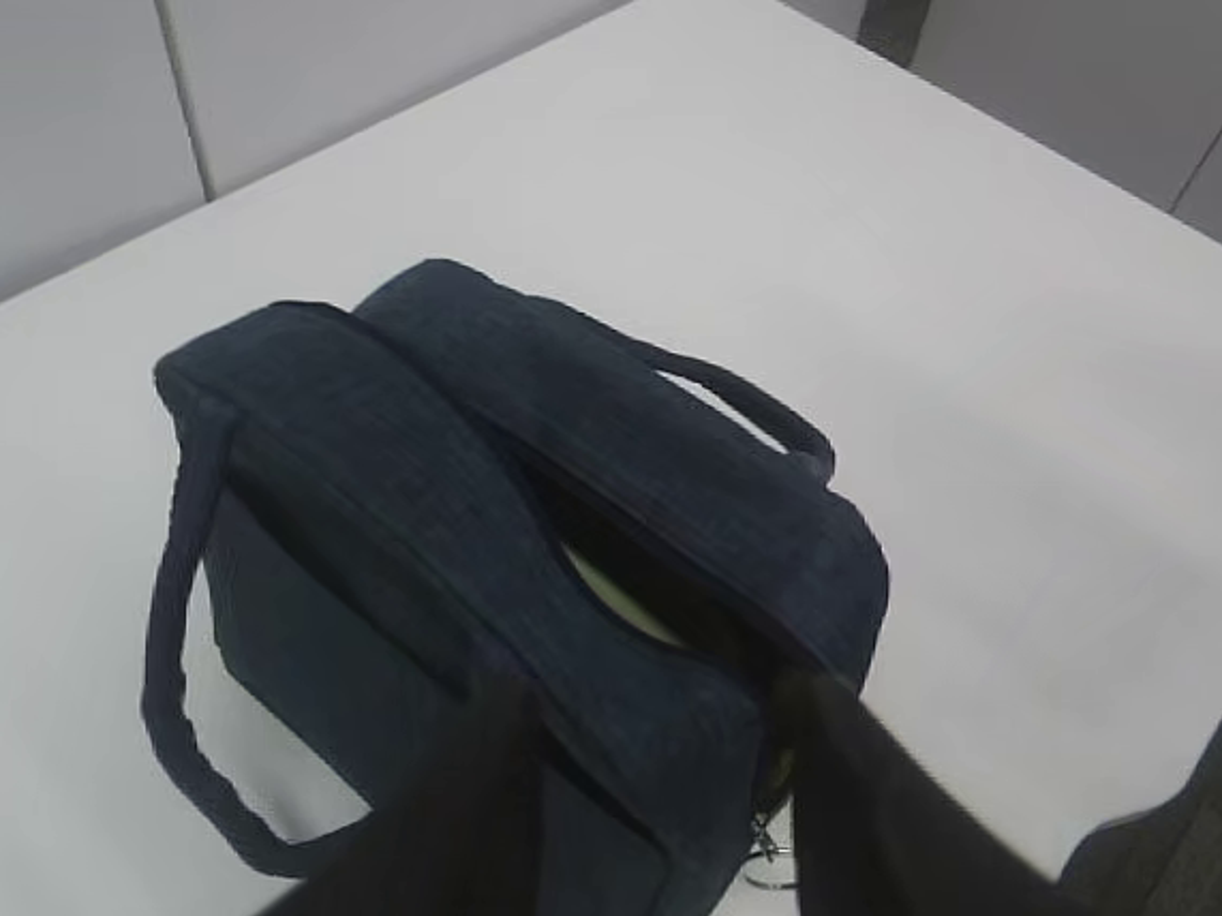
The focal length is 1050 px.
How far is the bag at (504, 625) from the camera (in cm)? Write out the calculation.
Physical size ≈ 18.2 cm
Opposite edges: (179, 483), (769, 741)
Size in the image = √((769 - 179)² + (741 - 483)²) = 644 px
Depth = focal length × physical size / size in the image = 1050 × 18.2 / 644 = 29.7 cm
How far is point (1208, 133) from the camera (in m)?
1.048
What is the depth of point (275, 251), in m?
0.592
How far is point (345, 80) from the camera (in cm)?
63.6
